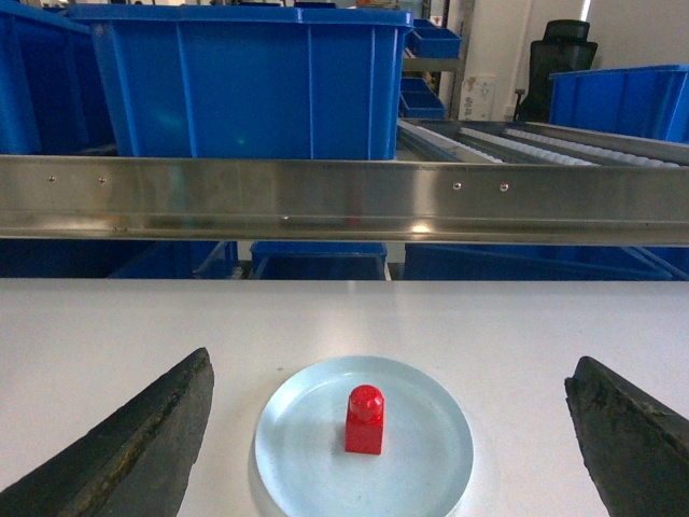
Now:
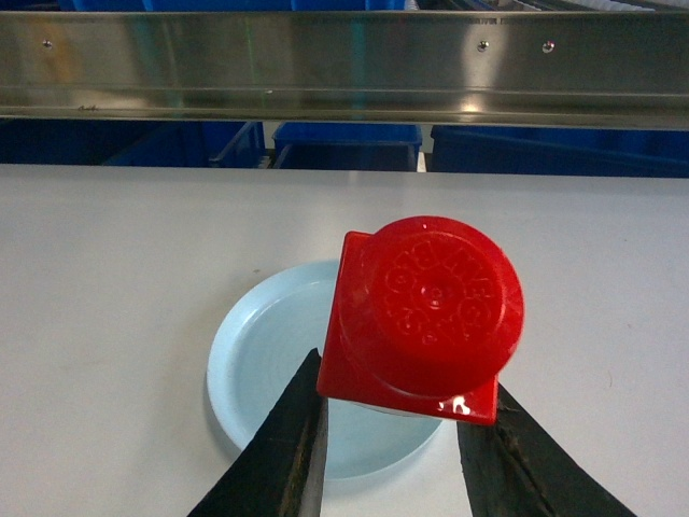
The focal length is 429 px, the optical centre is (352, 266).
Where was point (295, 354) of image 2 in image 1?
[329, 439]
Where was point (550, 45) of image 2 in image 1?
[505, 186]
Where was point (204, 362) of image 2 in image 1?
[245, 452]
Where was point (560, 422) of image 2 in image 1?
[560, 484]
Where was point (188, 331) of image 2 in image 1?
[227, 425]
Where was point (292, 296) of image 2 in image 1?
[317, 389]
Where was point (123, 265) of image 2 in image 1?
[154, 368]
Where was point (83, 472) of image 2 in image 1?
out of view
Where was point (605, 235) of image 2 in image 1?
[564, 328]
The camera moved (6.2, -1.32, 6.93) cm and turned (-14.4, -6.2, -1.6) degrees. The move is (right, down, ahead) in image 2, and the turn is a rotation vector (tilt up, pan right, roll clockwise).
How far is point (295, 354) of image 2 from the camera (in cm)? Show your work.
Same point in image 1: (329, 439)
Lens distortion: small
Without the rotation = (329, 439) rotated by (14.4, 6.2, 1.6) degrees = (373, 323)
Parallax in x = 373 - 295 = 78 px
Pixels from centre = 373 - 352 = 21 px
Depth = (focal length × move right - pixels from centre × move ahead) / parallax = (429 × 6.2 - 21 × 6.93) / 78 = (2659.8 - 145.53) / 78 = 2514.27 / 78 = 32.2 cm
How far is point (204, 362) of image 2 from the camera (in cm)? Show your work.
Same point in image 1: (245, 452)
Lens distortion: small
Without the rotation = (245, 452) rotated by (14.4, 6.2, 1.6) degrees = (296, 330)
Parallax in x = 296 - 204 = 92 px
Pixels from centre = 296 - 352 = -56 px
Depth = (focal length × move right - pixels from centre × move ahead) / parallax = (429 × 6.2 - (-56) × 6.93) / 92 = (2659.8 - (-388.08)) / 92 = 3047.88 / 92 = 33.1 cm
